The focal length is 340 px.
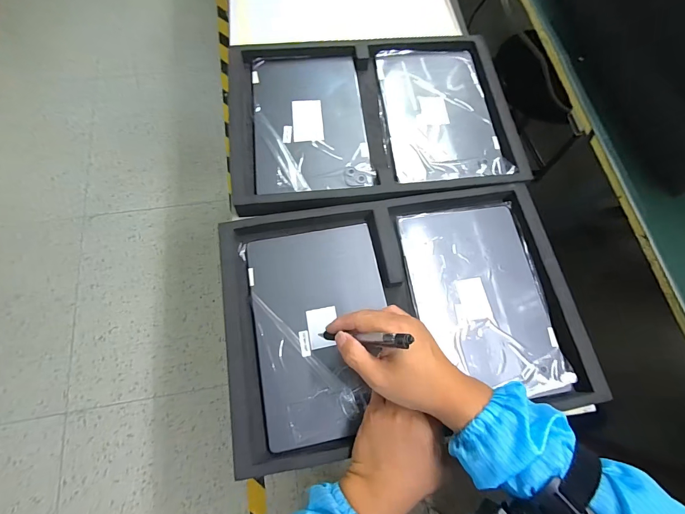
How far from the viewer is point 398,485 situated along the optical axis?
1.060 feet

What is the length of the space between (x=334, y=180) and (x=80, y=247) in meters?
0.98

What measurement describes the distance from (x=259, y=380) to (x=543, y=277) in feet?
1.27

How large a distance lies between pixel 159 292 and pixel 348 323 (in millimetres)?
871

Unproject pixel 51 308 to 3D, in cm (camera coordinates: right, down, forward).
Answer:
(-85.1, 15.1, 98.3)

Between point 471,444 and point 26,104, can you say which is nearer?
point 471,444

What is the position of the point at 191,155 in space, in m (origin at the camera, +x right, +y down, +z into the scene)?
(-0.540, -0.364, 1.199)

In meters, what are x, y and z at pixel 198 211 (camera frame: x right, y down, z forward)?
(-0.493, -0.155, 1.147)

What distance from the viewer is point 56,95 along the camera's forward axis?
4.090 ft

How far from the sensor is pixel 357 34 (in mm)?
653

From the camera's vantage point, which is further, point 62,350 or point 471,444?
point 62,350

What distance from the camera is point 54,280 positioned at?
1006 mm

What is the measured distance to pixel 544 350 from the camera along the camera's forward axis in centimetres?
42.2

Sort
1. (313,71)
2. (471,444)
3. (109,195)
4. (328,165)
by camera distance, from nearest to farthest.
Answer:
1. (471,444)
2. (328,165)
3. (313,71)
4. (109,195)

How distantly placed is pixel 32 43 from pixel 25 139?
410 mm

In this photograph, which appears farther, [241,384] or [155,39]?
[155,39]

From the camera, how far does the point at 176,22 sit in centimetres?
135.5

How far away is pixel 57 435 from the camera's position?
2.836 feet

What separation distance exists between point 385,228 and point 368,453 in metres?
0.26

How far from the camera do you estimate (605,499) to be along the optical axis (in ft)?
0.83

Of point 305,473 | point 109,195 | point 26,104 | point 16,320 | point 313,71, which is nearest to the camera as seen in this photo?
point 313,71

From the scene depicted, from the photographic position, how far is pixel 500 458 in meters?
0.27

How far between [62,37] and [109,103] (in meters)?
0.35
